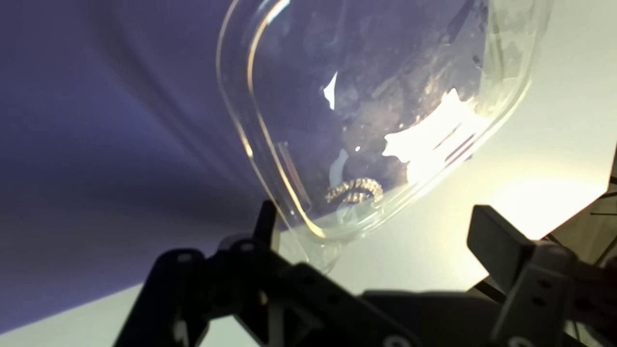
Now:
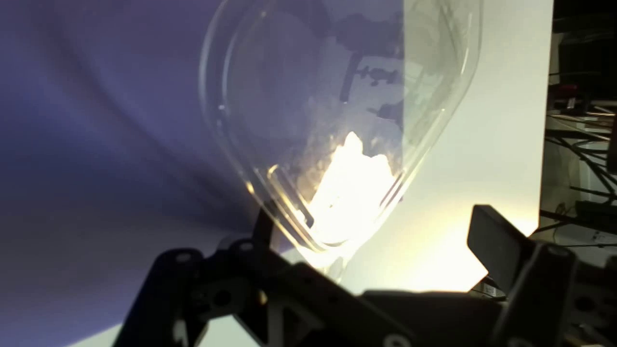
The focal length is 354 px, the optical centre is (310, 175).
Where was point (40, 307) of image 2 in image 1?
[178, 233]
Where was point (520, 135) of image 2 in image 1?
[599, 95]
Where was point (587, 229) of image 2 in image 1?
out of view
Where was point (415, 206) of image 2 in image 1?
[482, 164]
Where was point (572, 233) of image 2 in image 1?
out of view
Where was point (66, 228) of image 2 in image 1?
[197, 171]
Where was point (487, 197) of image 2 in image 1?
[556, 158]
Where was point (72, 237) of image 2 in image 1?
[201, 179]
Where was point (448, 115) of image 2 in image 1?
[525, 75]
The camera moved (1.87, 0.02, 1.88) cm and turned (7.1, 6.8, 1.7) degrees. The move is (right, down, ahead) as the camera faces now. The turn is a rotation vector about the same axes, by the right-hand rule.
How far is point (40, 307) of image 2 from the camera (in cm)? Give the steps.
In image 1: (178, 233)
Lens distortion: small
With the camera's turn undone = (178, 233) rotated by (-7.1, -6.8, -1.7) degrees = (125, 289)
Shift in x = 125 - 40 = 85 px
Pixels from centre = 125 - 310 = -185 px
Depth = (focal length * move right - pixels from centre * move ahead) / shift = (354 * 1.87 - (-185) * 1.88) / 85 = (661.98 - (-347.8)) / 85 = 1009.78 / 85 = 11.9 cm
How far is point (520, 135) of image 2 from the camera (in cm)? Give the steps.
In image 1: (599, 95)
Lens distortion: small
With the camera's turn undone = (599, 95) rotated by (-7.1, -6.8, -1.7) degrees = (529, 138)
Shift in x = 529 - 520 = 9 px, too small to triangulate
Estimated depth ~ 30.1 cm
